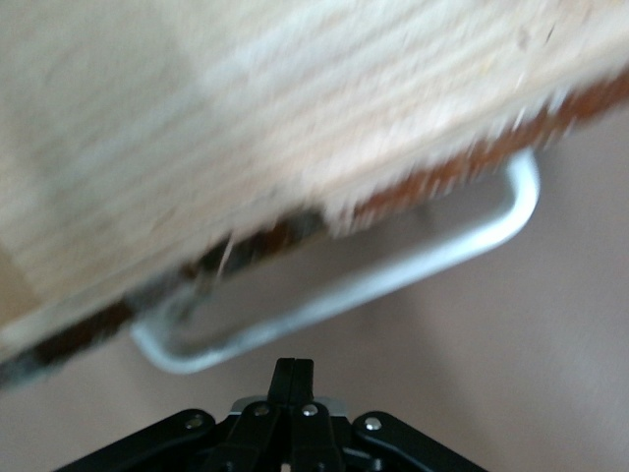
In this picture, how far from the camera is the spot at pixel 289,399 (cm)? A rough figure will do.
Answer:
13 centimetres
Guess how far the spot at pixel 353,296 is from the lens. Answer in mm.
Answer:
285 millimetres
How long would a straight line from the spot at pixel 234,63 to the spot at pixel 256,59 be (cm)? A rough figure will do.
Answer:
1 centimetre
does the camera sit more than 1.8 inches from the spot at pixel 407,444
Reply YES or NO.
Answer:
YES
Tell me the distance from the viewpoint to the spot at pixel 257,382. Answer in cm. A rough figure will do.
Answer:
32 centimetres
